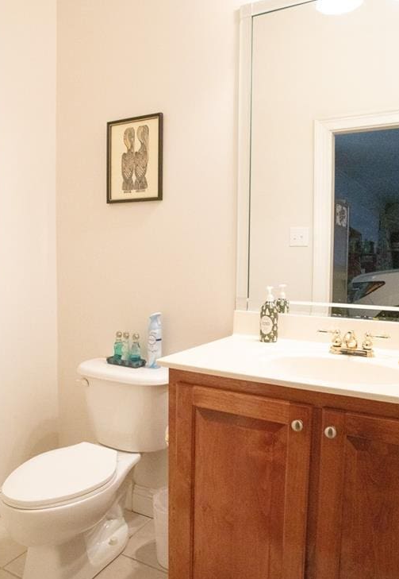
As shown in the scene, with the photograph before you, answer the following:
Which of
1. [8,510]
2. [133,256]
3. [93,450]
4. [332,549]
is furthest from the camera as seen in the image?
[133,256]

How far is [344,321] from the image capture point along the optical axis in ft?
4.85

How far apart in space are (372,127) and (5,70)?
1.53 metres

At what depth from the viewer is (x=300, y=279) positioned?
1577mm

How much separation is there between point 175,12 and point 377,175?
3.52 ft

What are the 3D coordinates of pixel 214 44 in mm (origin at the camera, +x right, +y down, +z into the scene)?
(59, -955, 1677)

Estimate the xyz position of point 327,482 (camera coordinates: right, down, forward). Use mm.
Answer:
(302, 456, 1011)

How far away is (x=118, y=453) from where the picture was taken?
66.4 inches

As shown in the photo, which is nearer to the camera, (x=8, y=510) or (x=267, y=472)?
(x=267, y=472)

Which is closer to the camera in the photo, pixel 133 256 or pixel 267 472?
pixel 267 472

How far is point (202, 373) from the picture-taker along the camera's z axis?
1157mm

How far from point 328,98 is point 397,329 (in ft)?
2.72

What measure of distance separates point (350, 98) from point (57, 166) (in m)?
1.38

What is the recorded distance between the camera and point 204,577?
1.21m

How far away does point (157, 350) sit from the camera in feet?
5.80

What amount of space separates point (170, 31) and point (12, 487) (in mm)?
1804

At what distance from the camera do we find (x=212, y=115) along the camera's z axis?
66.6 inches

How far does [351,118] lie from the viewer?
4.82ft

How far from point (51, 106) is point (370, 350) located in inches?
71.5

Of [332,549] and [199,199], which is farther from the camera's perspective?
[199,199]

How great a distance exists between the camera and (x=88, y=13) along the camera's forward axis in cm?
199

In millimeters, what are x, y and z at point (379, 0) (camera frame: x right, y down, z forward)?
(593, -951, 1414)

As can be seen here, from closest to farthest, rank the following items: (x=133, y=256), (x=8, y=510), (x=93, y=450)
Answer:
(x=8, y=510)
(x=93, y=450)
(x=133, y=256)
